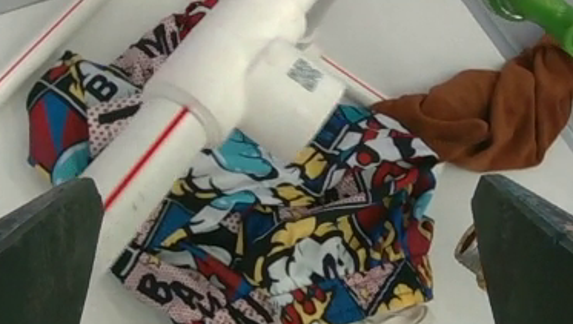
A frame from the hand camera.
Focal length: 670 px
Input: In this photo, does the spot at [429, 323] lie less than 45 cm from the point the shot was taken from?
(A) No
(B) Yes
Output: (A)
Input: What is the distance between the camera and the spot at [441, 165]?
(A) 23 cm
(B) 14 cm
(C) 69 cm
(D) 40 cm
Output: (C)
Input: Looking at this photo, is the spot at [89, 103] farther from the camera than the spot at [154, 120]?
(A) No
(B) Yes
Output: (B)
